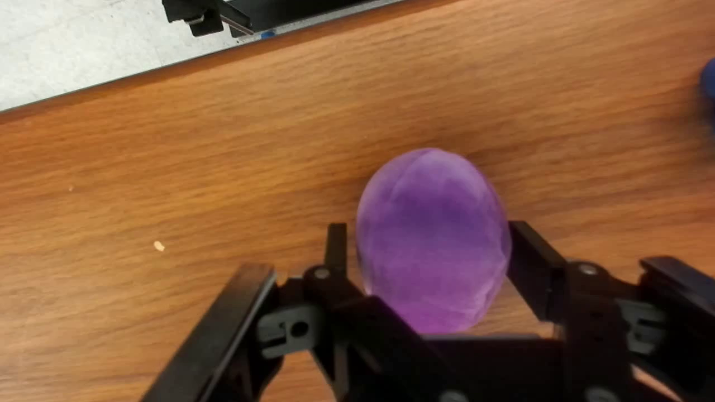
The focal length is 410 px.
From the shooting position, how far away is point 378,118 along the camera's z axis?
0.582ft

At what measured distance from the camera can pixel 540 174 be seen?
0.18 metres

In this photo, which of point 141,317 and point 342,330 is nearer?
point 342,330

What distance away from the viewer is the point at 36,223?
19.9 centimetres

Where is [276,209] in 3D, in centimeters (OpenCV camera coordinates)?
(-3.9, 0.3, 19.1)

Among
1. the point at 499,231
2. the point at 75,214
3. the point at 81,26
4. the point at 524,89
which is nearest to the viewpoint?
the point at 499,231

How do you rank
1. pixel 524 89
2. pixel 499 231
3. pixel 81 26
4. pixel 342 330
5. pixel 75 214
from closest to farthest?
pixel 342 330 < pixel 499 231 < pixel 524 89 < pixel 75 214 < pixel 81 26

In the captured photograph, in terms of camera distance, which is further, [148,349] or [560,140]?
[148,349]

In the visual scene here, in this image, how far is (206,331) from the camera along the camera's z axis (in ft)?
0.31

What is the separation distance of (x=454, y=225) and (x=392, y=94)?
0.213 feet

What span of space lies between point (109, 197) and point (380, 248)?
136 millimetres

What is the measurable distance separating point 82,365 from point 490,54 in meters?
0.26

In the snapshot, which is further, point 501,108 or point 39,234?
point 39,234

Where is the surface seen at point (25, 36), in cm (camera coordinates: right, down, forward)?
(-79.8, -39.9, 98.1)

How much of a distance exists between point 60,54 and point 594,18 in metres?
1.20

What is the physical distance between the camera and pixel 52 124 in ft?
0.61

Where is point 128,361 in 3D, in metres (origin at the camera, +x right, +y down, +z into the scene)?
(-0.123, 0.084, 0.218)

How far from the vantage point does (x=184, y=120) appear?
0.598 ft

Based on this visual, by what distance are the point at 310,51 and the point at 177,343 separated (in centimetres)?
16.1

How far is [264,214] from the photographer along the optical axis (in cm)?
19.2

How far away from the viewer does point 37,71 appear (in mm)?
1004

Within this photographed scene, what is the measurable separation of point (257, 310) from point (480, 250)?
0.08 meters

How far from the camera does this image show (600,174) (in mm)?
178
